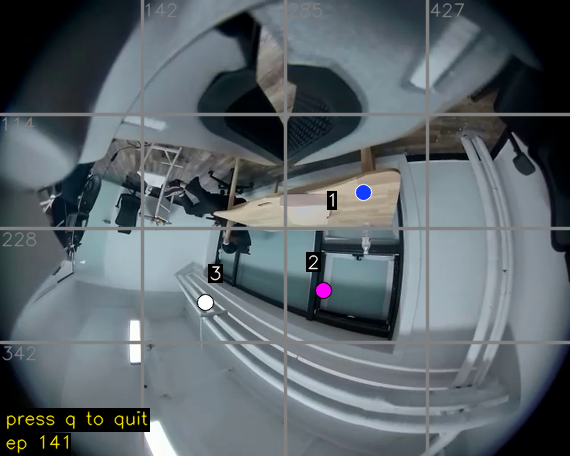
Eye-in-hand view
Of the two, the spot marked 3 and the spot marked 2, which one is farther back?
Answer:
The spot marked 3.
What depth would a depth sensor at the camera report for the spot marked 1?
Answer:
Around 0.53m.
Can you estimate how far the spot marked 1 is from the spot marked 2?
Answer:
Around 1.37m.
